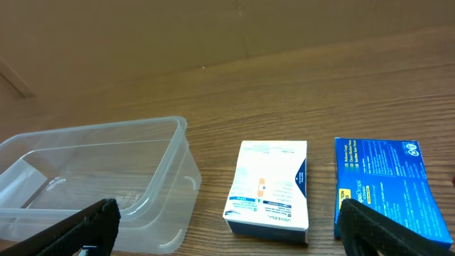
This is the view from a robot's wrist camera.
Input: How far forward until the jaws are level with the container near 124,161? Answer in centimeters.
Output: approximately 23.2 centimeters
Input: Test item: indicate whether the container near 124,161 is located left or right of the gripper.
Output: left
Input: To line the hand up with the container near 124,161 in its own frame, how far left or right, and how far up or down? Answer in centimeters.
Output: 16.0 centimeters to the left and 12.7 centimeters down
